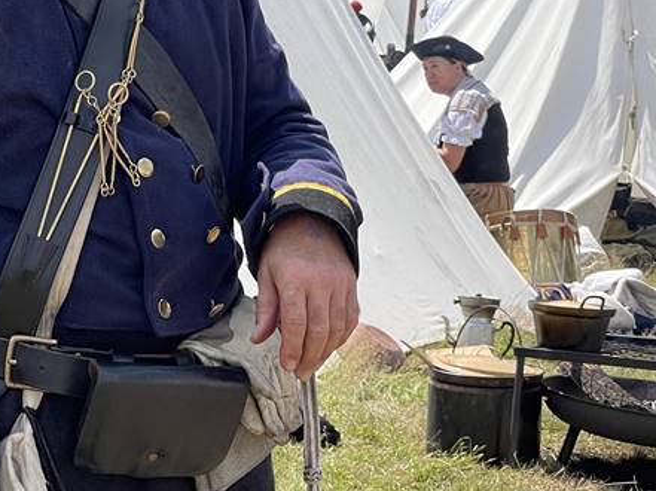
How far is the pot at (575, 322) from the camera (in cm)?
840.0
